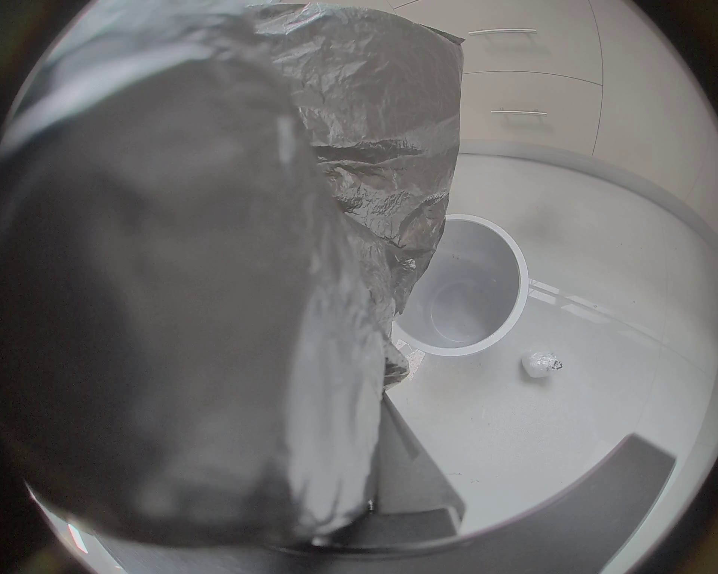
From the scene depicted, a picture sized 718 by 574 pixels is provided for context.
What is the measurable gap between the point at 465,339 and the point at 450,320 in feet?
0.20

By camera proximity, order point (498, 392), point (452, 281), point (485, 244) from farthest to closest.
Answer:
point (452, 281)
point (498, 392)
point (485, 244)

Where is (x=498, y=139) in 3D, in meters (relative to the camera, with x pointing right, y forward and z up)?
(0.424, 0.419, 0.451)

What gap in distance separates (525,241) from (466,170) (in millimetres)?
347

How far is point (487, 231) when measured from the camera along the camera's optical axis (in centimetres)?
26.6

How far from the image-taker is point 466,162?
591mm

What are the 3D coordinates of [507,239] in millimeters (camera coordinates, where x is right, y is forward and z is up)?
(217, 238, 70)

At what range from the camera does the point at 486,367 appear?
0.39 meters

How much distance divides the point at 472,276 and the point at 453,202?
11.74 inches

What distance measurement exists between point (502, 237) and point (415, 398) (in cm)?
42.5

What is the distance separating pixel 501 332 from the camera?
0.682 ft

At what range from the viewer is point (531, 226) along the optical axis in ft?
1.35

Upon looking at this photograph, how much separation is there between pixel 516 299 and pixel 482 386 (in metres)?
0.29

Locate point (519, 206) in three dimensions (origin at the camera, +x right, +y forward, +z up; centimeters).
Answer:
(47.5, 44.7, 24.0)

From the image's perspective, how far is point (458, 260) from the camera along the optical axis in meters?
0.40

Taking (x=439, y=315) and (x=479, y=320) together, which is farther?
(x=439, y=315)

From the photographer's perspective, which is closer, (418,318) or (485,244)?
(485,244)

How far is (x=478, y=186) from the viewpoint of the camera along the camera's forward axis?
539 mm

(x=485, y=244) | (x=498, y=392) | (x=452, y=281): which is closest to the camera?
(x=485, y=244)

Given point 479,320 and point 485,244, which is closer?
point 485,244

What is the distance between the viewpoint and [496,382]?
36.4cm

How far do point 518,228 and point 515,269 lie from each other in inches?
13.04

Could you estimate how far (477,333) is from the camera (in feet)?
1.35
